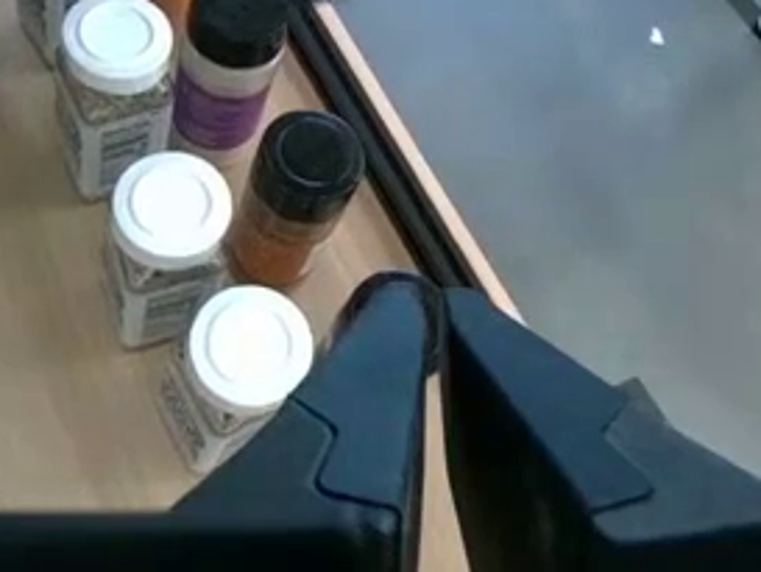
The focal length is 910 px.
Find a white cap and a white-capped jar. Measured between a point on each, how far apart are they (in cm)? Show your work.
White cap: at (118, 40), depth: about 36.8 cm
White-capped jar: at (174, 193), depth: about 34.0 cm
Offset across the image: about 6.8 cm
Depth offset = 36.8 - 34.0 = 2.8 cm
Distance = sqrt(offset across the image^2 + depth offset^2) = sqrt(6.8^2 + 2.8^2) = 7.4 cm
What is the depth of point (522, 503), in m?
0.071
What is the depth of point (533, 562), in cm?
6.9
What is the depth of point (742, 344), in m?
1.507
